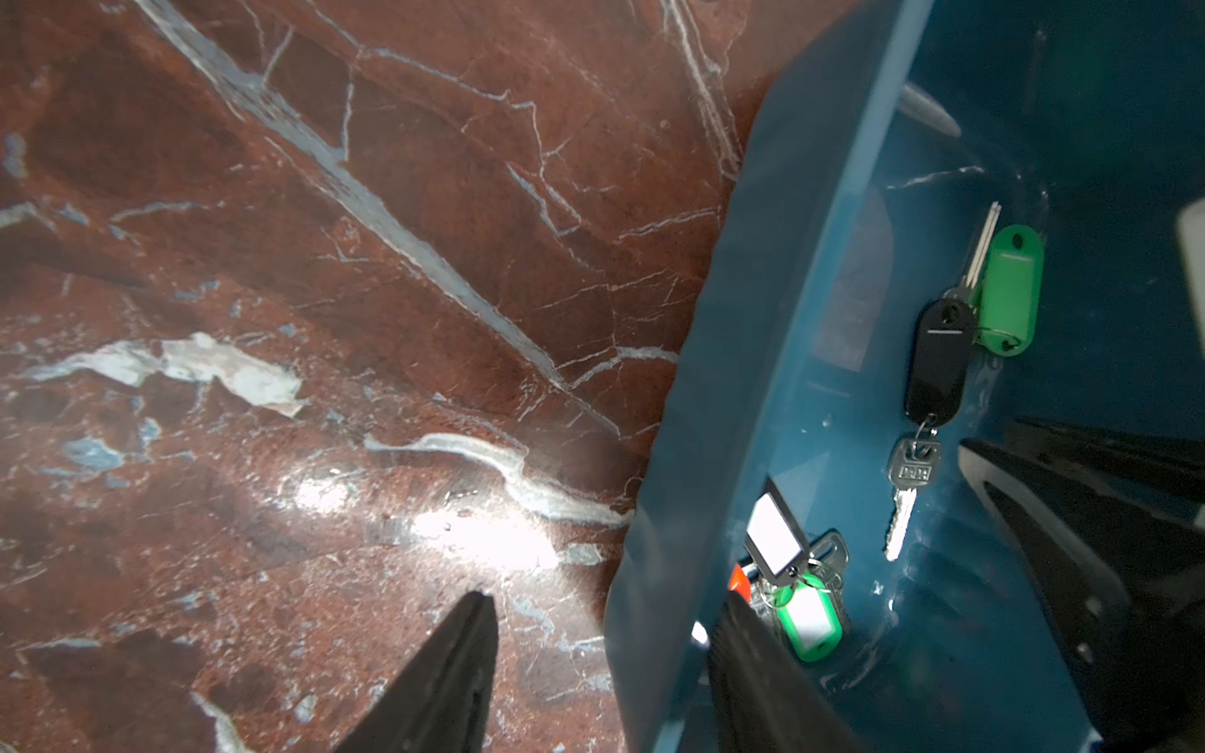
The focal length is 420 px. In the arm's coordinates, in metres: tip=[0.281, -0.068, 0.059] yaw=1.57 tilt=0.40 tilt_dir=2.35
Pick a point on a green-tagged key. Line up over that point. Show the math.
Green-tagged key: at (1010, 288)
Going straight down, the gripper lands at: (557, 507)
Gap right in the image ≈ 0.179 m
Gap up in the image ≈ 0.067 m
Image right, in the arm's axes = (cos(yaw), sin(yaw)) = (cos(1.57), sin(1.57)) = (0.001, 1.000)
Image up, in the arm's axes = (-sin(yaw), cos(yaw)) = (-1.000, 0.001)
Move = gap right × image right + gap up × image up = 0.179 × (0.001, 1.000) + 0.067 × (-1.000, 0.001) = (-0.067, 0.179) m
New position = tip + move = (0.281, -0.068) + (-0.067, 0.179) = (0.214, 0.111) m
Distance to move = √((-0.067)² + 0.179²) = 0.191 m
Lined up before moving (within 0.02 m)? 0.191 ≥ 0.02, so no
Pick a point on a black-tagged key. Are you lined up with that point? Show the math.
Black-tagged key: at (947, 325)
Going straight down, the gripper lands at: (557, 507)
Gap right in the image ≈ 0.151 m
Gap up in the image ≈ 0.054 m
Image right, in the arm's axes = (cos(yaw), sin(yaw)) = (cos(1.57), sin(1.57)) = (0.001, 1.000)
Image up, in the arm's axes = (-sin(yaw), cos(yaw)) = (-1.000, 0.001)
Move = gap right × image right + gap up × image up = 0.151 × (0.001, 1.000) + 0.054 × (-1.000, 0.001) = (-0.054, 0.151) m
New position = tip + move = (0.281, -0.068) + (-0.054, 0.151) = (0.227, 0.083) m
Distance to move = √((-0.054)² + 0.151²) = 0.160 m
Lined up (within 0.02 m)? 0.160 ≥ 0.02, so no
